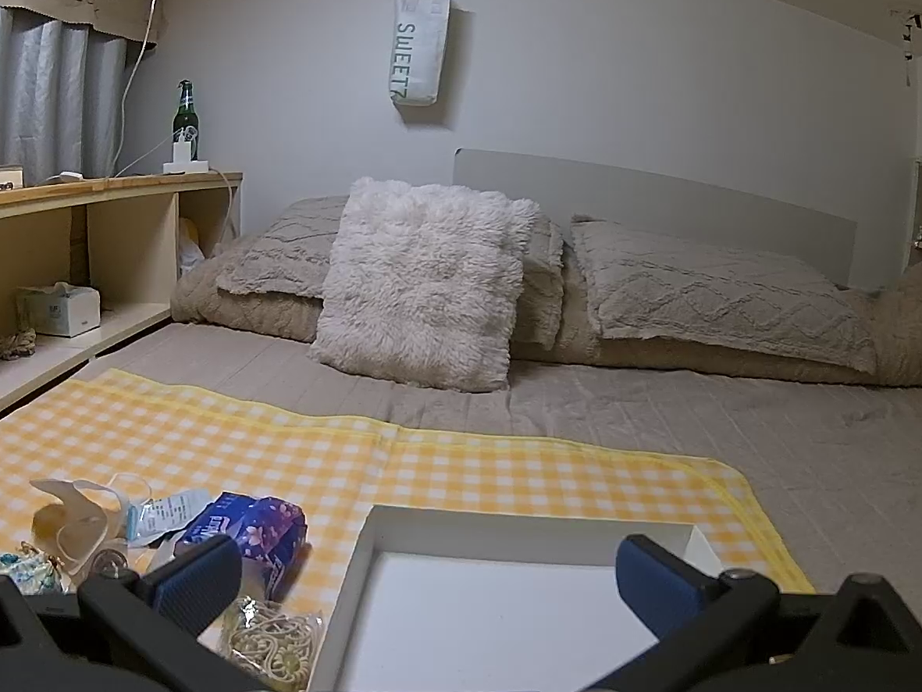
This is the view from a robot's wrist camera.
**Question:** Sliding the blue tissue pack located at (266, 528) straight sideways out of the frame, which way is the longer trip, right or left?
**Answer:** right

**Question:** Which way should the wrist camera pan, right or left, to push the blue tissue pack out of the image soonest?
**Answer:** right

